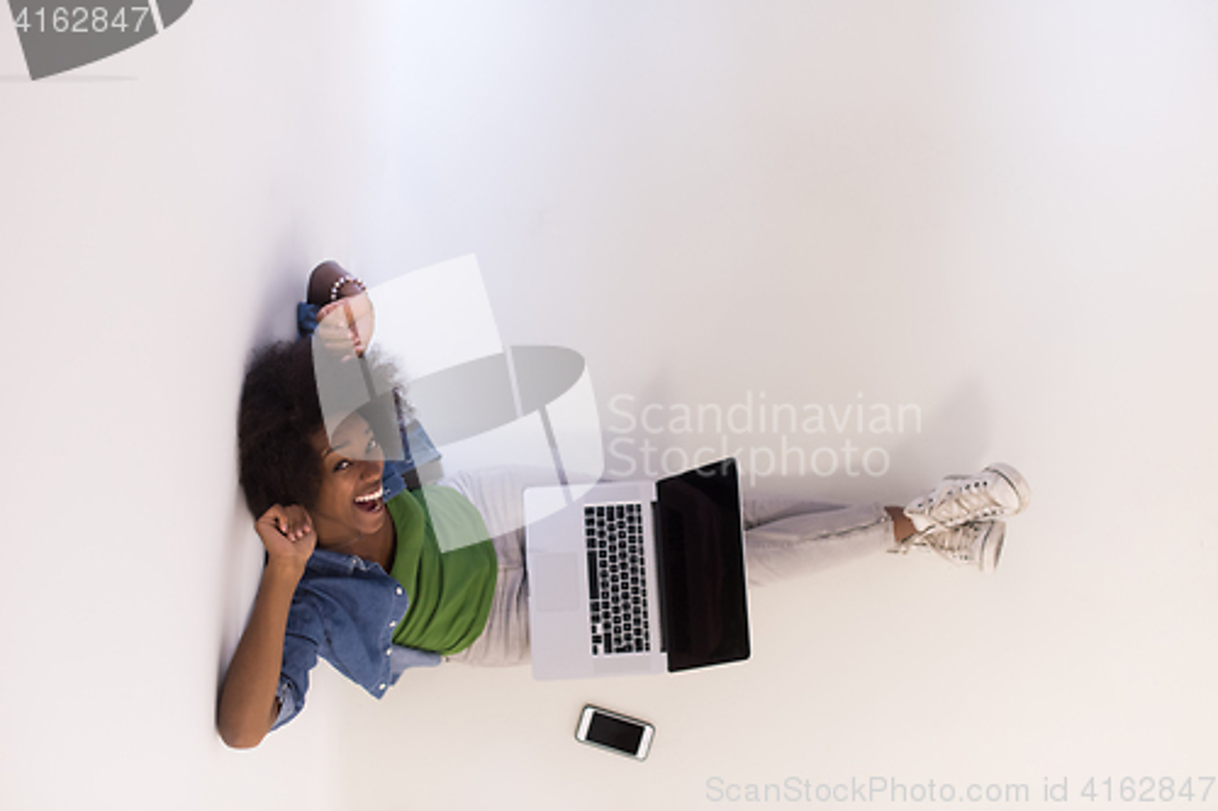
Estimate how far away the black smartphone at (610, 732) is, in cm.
191.7
